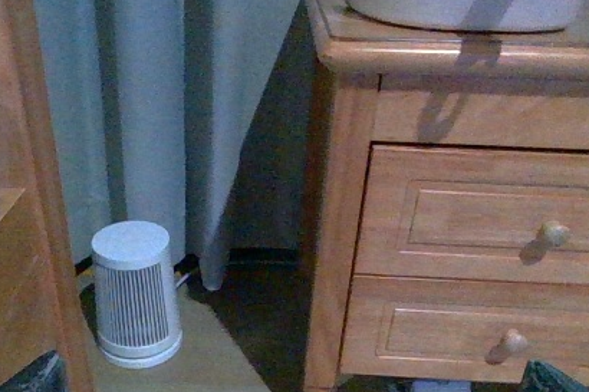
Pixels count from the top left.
Operator: Is the small white ribbed bin @ 138,328 wider than what fits between fingers that open to 8.4 inches?
A. Yes
B. No
Robot: B
Operator: Without touching the camera, which way should the small white ribbed bin @ 138,328 be moved sideways so that it's centred horizontally in the frame?
A. left
B. right
Robot: B
